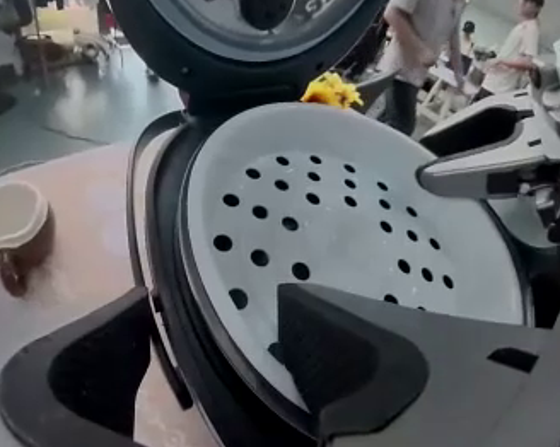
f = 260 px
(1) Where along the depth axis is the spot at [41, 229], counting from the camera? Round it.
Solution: 20 cm
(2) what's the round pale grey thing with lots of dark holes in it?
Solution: a steamer tray
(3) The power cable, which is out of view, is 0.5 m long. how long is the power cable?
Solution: 0.5 m
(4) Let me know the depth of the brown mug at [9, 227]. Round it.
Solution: 18 cm
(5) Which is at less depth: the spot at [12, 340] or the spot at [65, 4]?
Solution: The spot at [12, 340]
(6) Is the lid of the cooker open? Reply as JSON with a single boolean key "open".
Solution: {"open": true}
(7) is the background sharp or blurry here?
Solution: The background is rather blurry, with little fine detail visible.
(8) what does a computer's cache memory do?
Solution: It keeps frequently used data close to the processor so it can be accessed faster.
